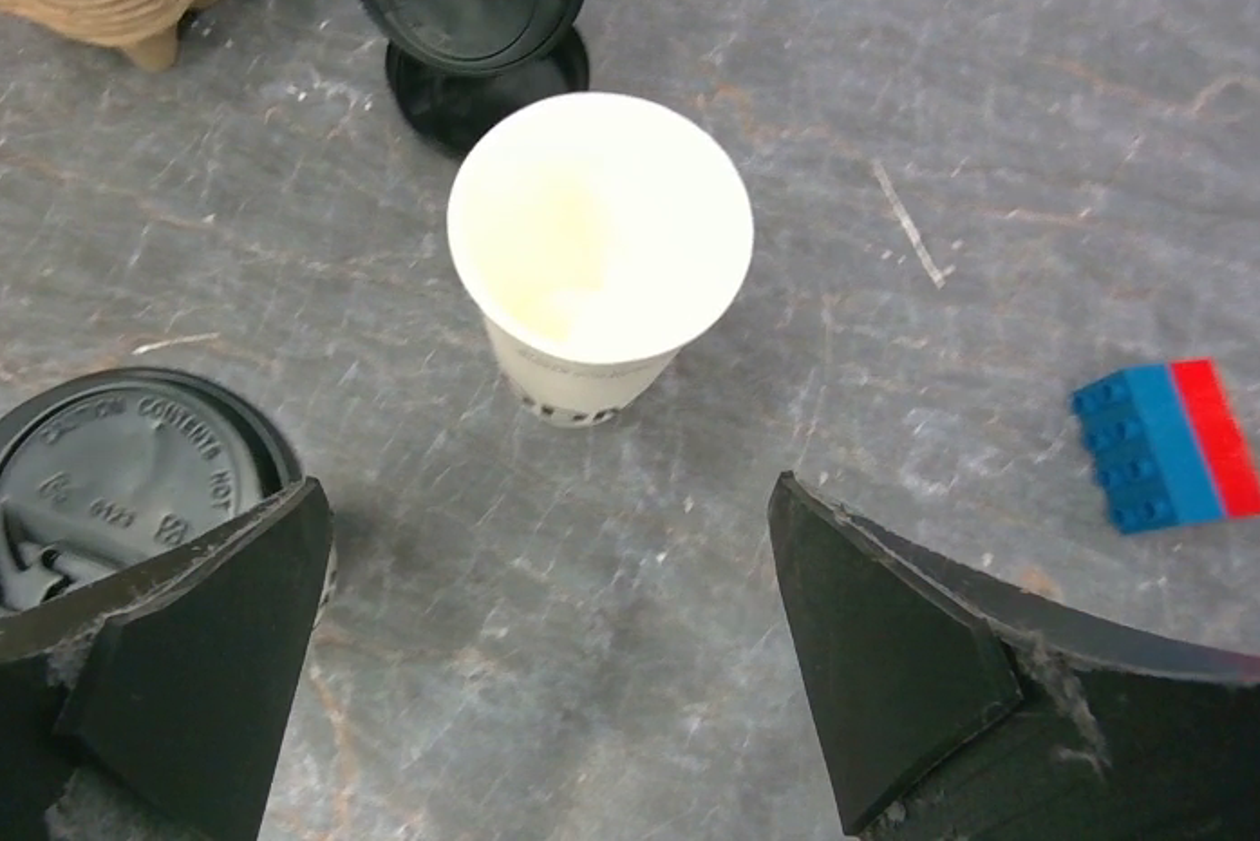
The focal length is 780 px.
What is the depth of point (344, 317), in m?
0.33
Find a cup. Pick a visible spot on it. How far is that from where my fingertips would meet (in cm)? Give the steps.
Where the fingertips would meet: at (548, 498), depth ≈ 15.0 cm
Cup: at (601, 207), depth ≈ 23.0 cm
Forward = object depth - fingertip depth = 23.0 - 15.0 = 8.0 cm
Right of the fingertips ≈ 1.5 cm
Down from the fingertips ≈ -7.6 cm
Straight-line distance = √(forward² + right² + down²) = √(8.0² + 1.5² + (-7.6)²) = 11.1 cm
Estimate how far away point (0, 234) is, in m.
0.34
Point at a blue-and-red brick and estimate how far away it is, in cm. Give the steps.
Pixel: (1175, 474)
Edges: (1140, 366), (1193, 524)
Span in the image = √((1193 - 1140)² + (524 - 366)²) = 167 px
True span ≈ 6.3 cm
Distance from the camera = focal length × true span / span in the image = 780 × 6.3 / 167 = 29.4 cm
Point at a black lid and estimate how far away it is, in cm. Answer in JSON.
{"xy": [136, 456], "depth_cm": 19.3}
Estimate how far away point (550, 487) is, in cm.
31.6
